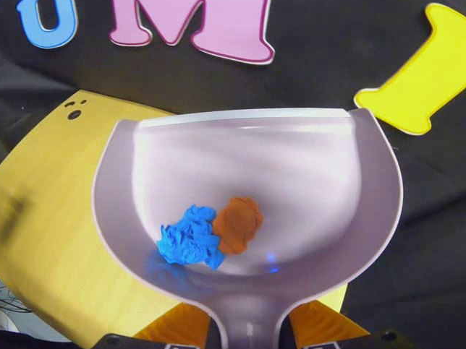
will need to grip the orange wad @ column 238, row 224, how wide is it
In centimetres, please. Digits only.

3.1

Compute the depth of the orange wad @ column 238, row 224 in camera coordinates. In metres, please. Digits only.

0.149

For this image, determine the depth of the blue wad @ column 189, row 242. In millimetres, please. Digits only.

143

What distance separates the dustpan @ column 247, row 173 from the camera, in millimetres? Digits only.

162

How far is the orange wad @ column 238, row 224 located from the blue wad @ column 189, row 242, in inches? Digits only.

1.4

